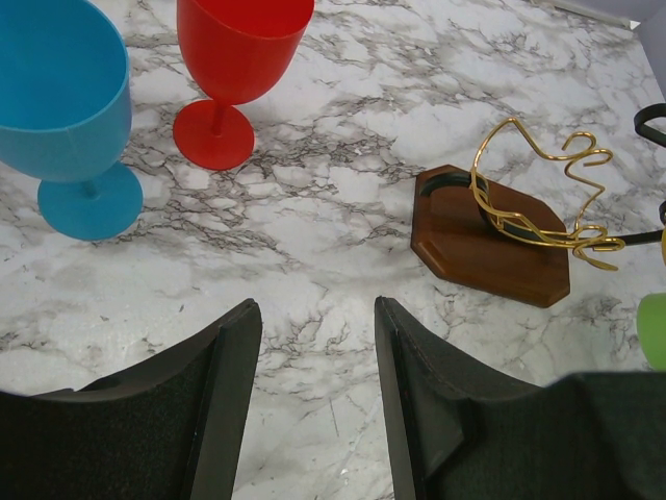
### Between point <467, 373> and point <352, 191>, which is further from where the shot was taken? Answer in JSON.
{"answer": "point <352, 191>"}

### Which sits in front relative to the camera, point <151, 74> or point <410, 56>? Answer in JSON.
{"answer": "point <151, 74>"}

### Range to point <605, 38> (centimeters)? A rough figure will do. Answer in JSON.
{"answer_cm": 72}

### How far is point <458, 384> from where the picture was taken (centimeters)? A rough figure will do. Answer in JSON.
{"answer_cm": 7}

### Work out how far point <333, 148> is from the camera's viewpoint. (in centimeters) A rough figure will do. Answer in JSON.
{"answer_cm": 43}

